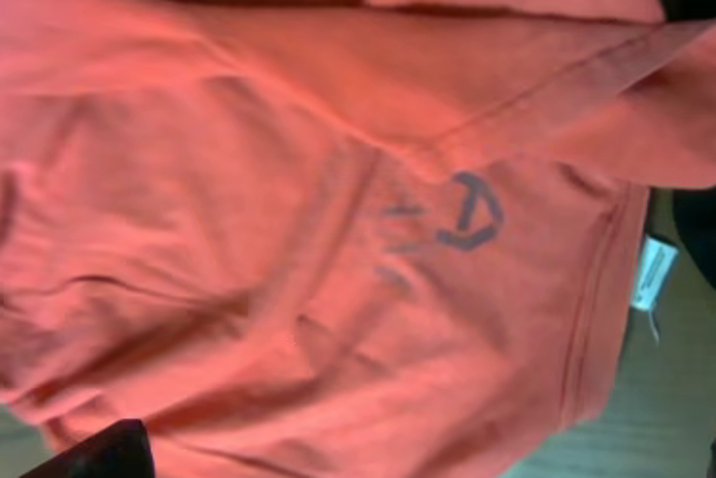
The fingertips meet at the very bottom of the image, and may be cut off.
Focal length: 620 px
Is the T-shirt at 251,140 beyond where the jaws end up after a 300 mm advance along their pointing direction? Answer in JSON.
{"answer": false}
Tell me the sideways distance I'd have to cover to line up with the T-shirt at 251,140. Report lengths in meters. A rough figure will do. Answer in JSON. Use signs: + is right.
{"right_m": -0.09}
